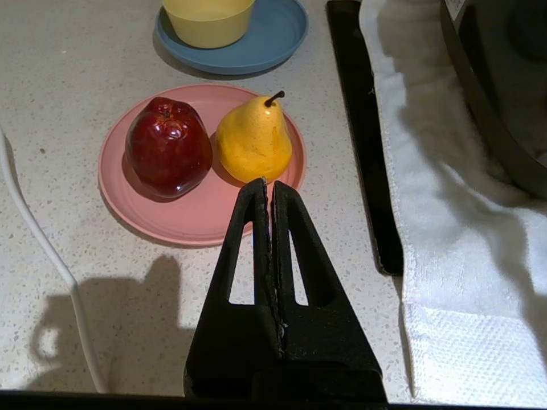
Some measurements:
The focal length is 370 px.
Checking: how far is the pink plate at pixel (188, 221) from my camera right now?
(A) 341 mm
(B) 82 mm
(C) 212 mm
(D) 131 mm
A

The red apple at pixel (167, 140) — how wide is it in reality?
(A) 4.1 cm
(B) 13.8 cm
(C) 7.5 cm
C

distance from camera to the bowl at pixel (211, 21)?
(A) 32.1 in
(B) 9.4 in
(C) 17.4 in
C

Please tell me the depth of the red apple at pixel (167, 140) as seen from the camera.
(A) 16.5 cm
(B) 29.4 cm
B

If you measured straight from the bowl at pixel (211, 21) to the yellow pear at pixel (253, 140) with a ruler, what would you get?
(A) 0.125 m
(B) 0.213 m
B

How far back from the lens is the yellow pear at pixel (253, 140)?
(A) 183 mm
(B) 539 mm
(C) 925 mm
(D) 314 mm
D

